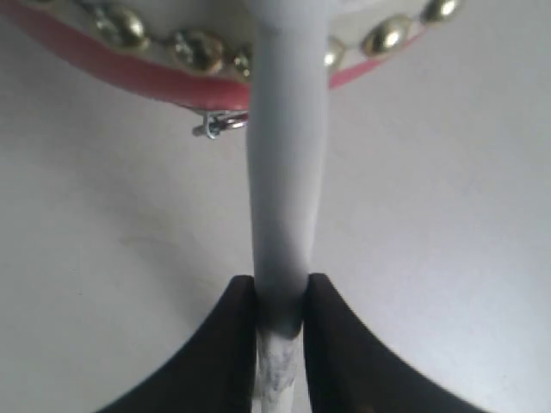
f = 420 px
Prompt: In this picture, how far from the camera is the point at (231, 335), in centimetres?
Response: 8.5 cm

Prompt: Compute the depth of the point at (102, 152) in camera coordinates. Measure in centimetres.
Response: 17.0 cm

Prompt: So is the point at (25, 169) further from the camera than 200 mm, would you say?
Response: No

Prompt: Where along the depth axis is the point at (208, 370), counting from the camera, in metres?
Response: 0.073 m

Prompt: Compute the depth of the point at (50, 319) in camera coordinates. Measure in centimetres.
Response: 18.4 cm

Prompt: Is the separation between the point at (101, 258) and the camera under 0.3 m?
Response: Yes

